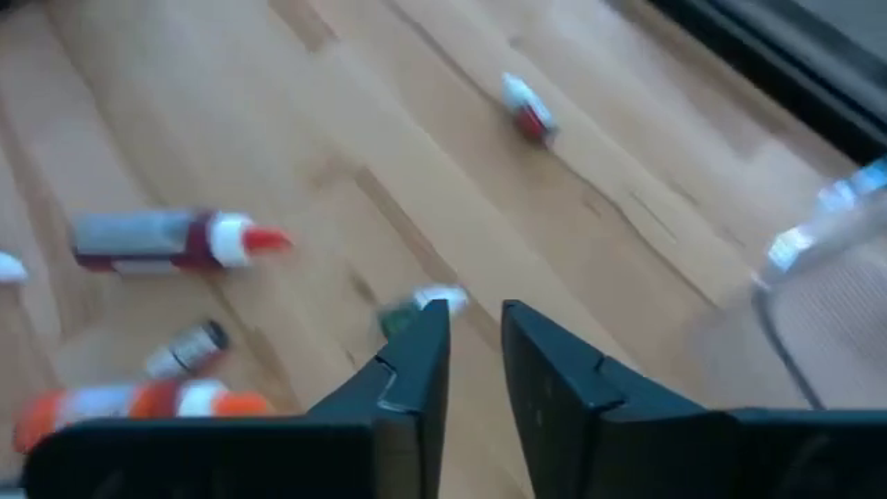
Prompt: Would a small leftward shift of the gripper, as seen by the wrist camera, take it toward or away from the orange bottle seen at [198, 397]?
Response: toward

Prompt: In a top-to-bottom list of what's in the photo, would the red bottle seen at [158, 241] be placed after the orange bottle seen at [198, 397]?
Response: no

